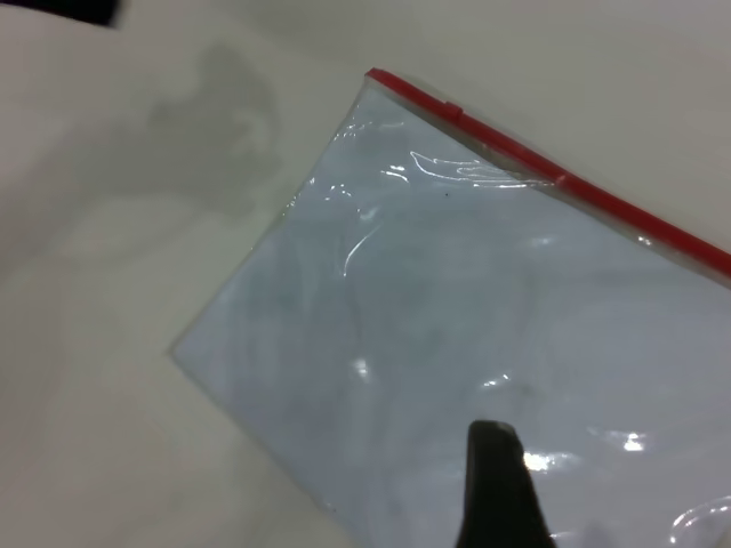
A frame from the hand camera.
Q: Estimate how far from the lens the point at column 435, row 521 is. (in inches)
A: 13.9 inches.
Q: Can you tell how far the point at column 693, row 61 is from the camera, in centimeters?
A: 40.9 centimeters.
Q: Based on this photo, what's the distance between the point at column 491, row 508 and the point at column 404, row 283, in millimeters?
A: 318 millimeters.
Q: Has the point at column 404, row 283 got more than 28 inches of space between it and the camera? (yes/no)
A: No.
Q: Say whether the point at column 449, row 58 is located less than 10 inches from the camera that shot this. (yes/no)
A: No.
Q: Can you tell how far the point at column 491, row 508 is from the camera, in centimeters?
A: 9.5 centimeters.
